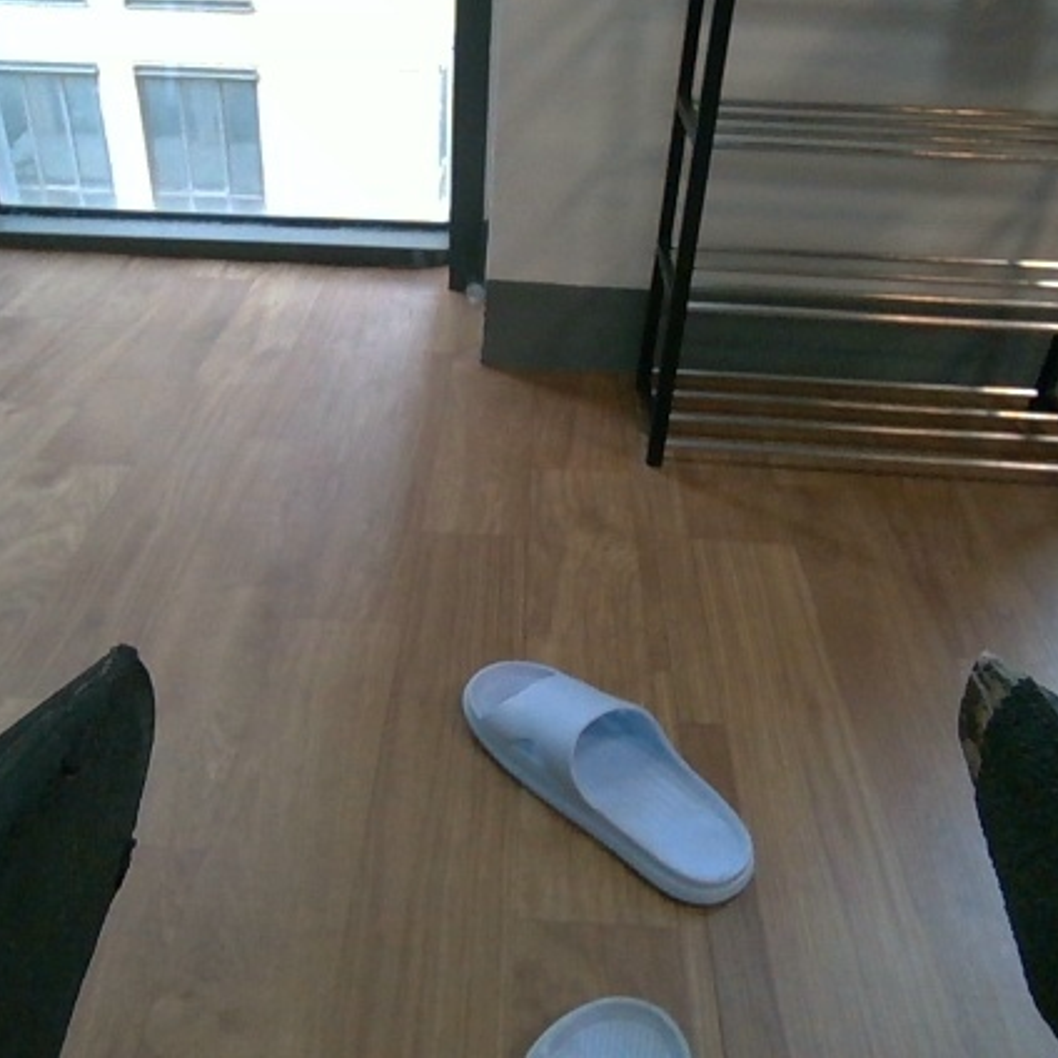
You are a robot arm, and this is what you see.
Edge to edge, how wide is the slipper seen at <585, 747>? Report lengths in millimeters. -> It measures about 89 mm.
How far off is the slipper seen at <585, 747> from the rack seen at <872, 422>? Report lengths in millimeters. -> Best guess: 654 mm.
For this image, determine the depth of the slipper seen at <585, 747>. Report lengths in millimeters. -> About 700 mm.
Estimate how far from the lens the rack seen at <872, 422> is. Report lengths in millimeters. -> About 1158 mm from the camera.
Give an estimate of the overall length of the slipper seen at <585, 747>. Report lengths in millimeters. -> Roughly 234 mm at its longest.
